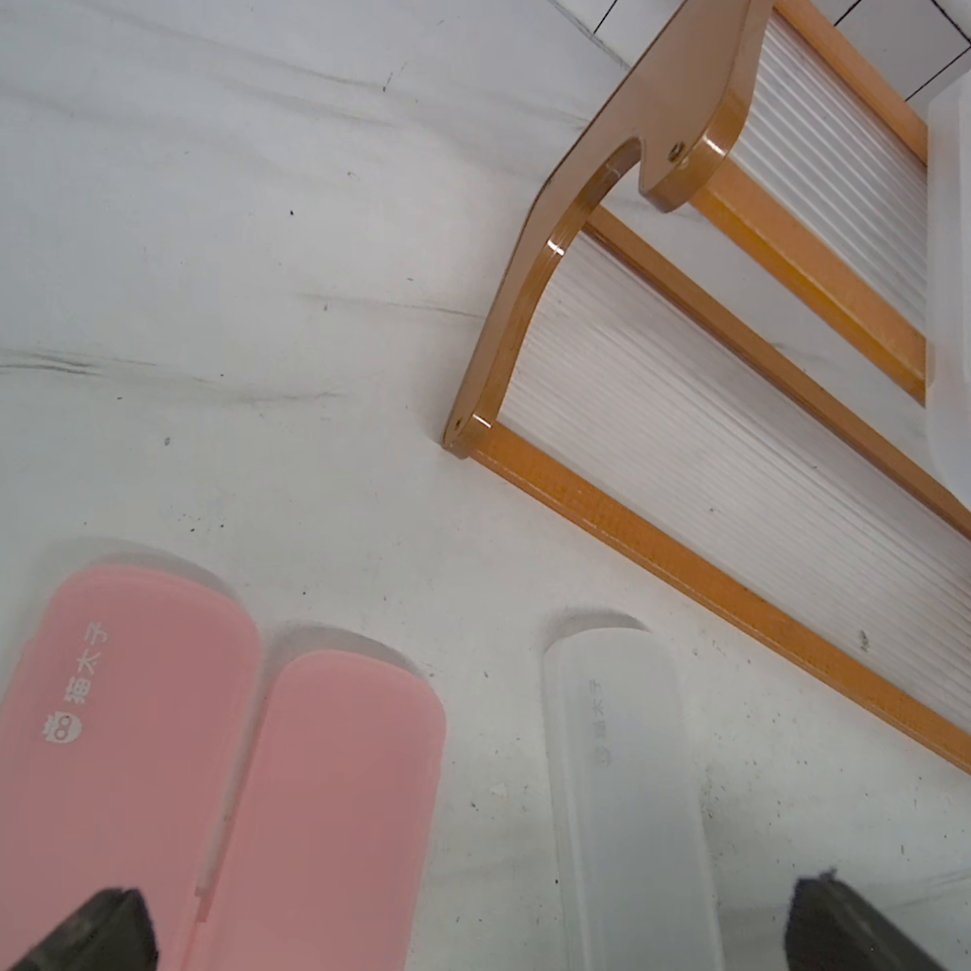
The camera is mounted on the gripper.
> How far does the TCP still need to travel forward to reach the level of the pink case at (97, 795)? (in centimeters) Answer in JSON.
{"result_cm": 10.6}
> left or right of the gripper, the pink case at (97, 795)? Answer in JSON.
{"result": "left"}
